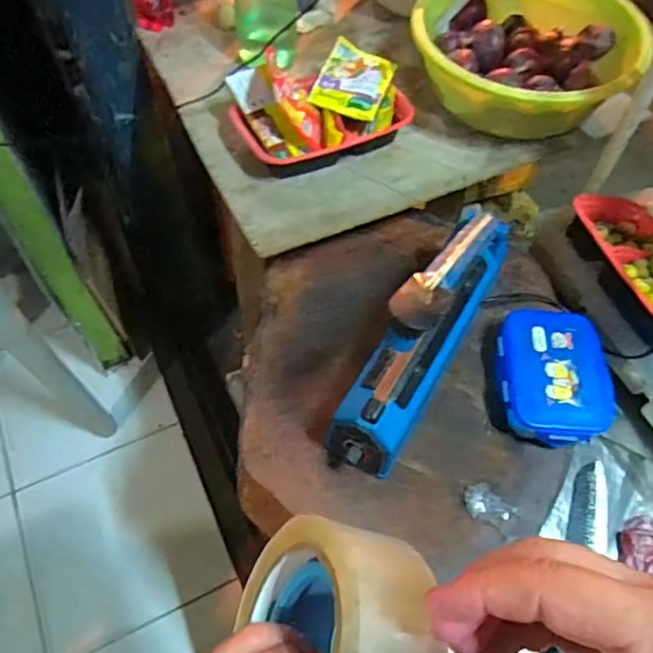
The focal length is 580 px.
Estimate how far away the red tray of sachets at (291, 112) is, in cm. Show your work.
Edge pixels: (231, 123), (396, 66)
Physical span ≈ 22.7 cm
Span in the image = √((396 − 231)² + (123 − 66)²) = 175 px
Distance from the camera = focal length × physical span / span in the image = 580 × 22.7 / 175 = 75.2 cm
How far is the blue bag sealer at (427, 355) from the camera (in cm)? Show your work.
Edge pixels: (485, 211), (346, 465)
Physical span ≈ 27.8 cm
Span in the image = √((485 − 346)² + (465 − 211)²) = 290 px
Distance from the camera = focal length × physical span / span in the image = 580 × 27.8 / 290 = 55.6 cm
